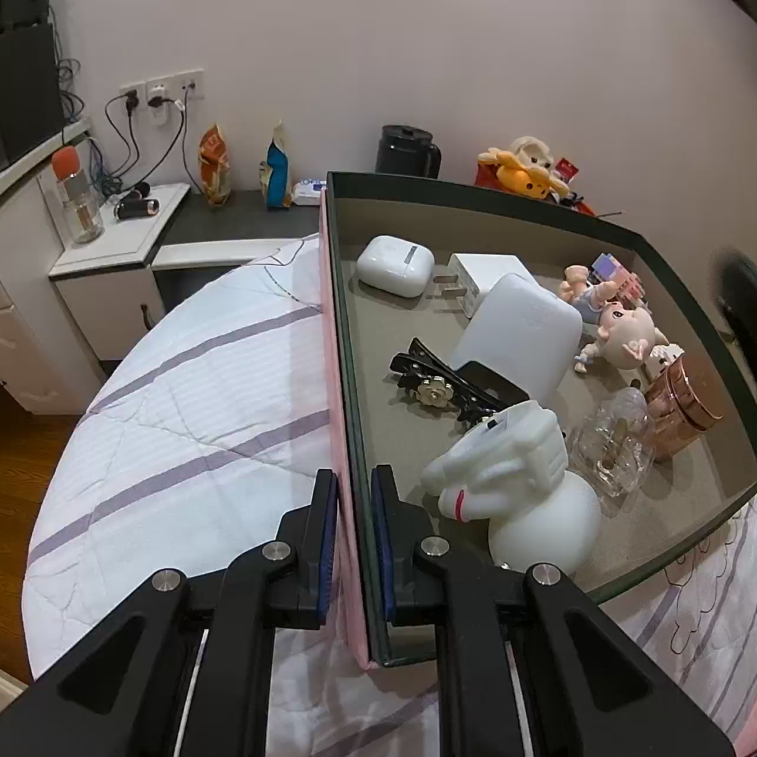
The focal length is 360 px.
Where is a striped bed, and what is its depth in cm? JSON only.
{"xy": [194, 423], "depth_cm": 15.1}
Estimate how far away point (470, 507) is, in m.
0.11
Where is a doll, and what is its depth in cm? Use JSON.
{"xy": [622, 338], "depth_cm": 15.9}
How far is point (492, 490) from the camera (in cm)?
10.9
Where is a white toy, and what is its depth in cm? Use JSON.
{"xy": [523, 487], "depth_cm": 10.5}
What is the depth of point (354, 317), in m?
0.19
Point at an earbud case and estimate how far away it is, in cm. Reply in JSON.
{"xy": [395, 264], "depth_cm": 19.6}
